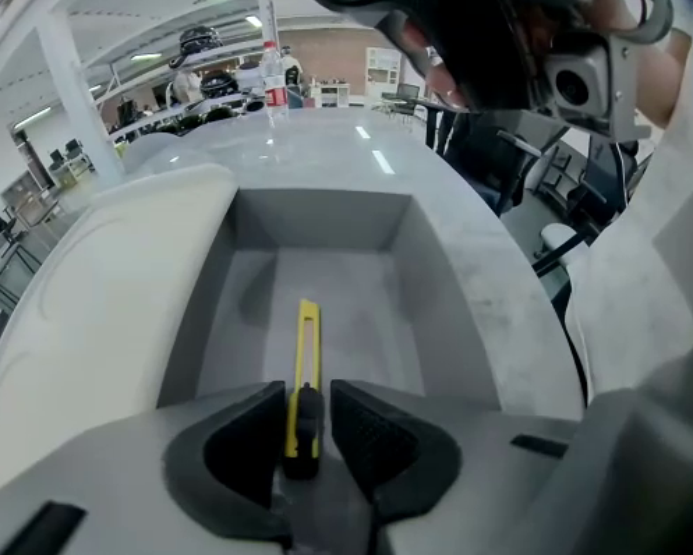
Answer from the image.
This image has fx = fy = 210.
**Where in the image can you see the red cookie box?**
I don't see the red cookie box anywhere in the frame.

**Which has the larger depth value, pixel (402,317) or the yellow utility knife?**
pixel (402,317)

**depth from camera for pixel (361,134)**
42.2cm

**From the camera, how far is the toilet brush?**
I don't see a toilet brush.

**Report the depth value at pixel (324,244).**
17.5cm

